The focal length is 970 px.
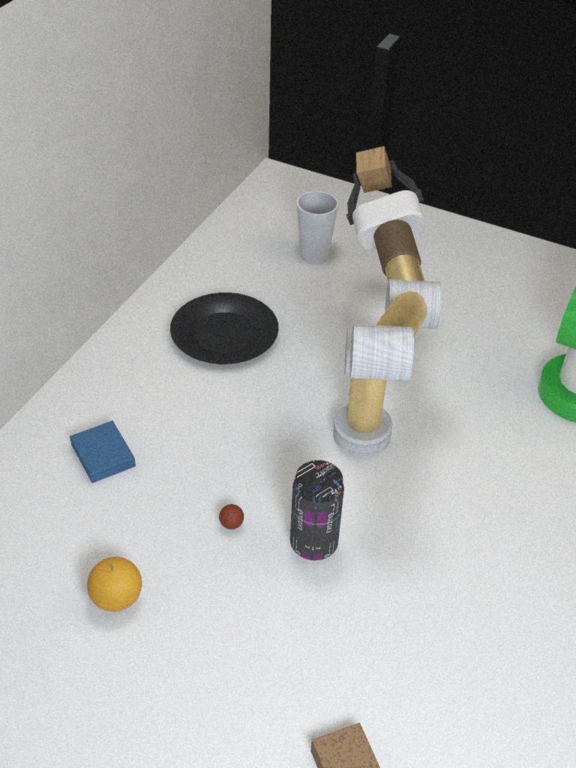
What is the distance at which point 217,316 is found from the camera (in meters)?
1.60

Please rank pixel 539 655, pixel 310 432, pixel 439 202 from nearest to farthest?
pixel 539 655 < pixel 310 432 < pixel 439 202

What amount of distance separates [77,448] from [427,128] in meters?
2.87

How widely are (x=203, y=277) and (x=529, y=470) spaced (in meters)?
0.65

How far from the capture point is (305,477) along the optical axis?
118.6cm

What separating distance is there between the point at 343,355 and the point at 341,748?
0.66 meters

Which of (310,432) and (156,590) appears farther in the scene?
(310,432)

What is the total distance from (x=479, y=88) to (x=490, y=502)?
3169mm

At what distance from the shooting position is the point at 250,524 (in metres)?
1.30

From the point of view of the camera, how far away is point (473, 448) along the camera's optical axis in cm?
141.1

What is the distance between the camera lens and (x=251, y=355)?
1.52 m

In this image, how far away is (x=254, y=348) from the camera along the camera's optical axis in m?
1.53

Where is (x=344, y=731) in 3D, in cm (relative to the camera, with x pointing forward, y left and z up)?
(106.7, -6.3, -38.4)

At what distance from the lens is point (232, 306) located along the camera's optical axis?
1.61 m

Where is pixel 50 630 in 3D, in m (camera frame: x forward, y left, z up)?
(1.179, 0.290, -0.301)

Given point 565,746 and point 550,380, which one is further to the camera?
point 550,380

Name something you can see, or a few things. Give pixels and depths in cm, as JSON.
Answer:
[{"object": "jar", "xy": [316, 510], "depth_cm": 118.2}, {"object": "ball", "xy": [231, 517], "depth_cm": 127.2}]

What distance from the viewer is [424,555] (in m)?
1.27
